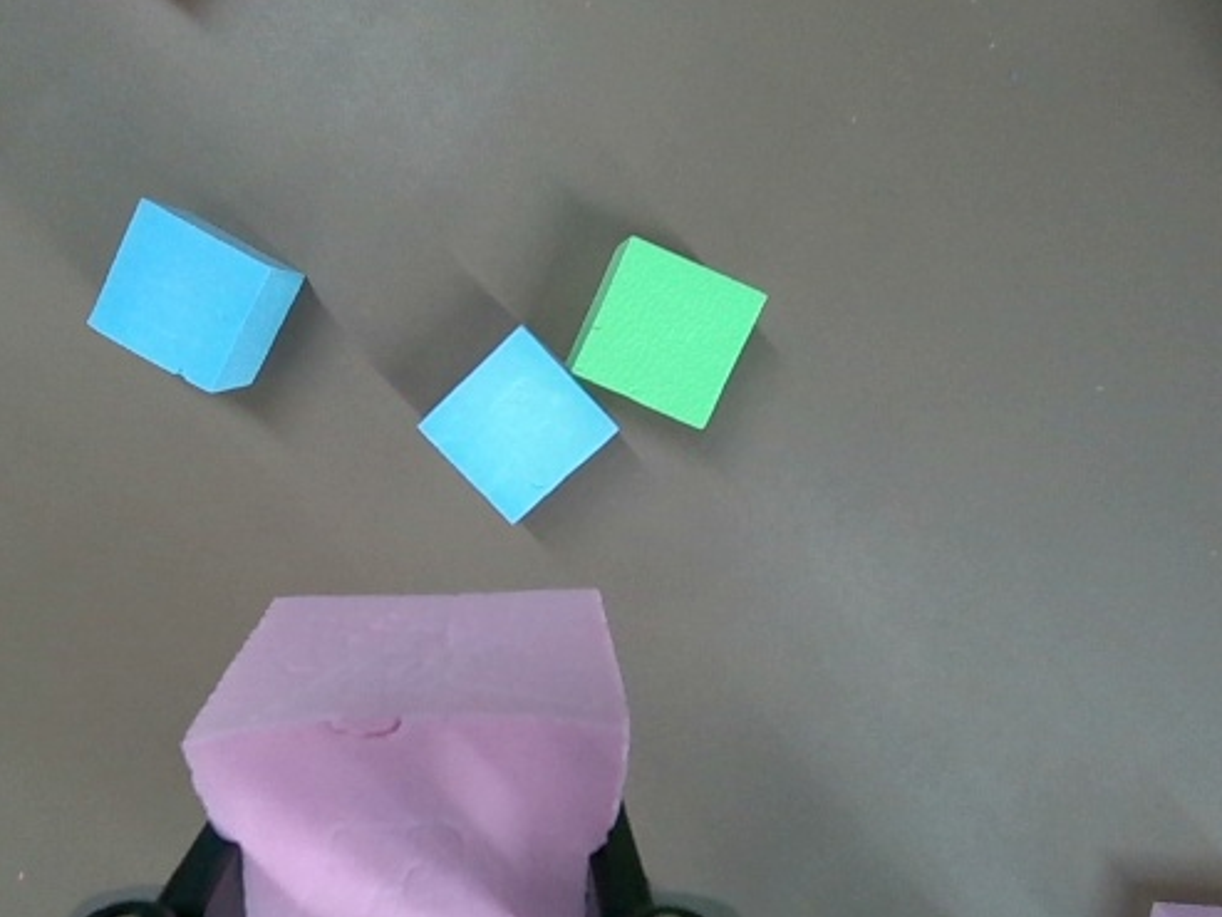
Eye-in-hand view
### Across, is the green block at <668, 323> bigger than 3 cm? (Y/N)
Y

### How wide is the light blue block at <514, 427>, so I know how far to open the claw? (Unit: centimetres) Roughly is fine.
6

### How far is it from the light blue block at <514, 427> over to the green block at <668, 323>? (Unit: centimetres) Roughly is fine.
8

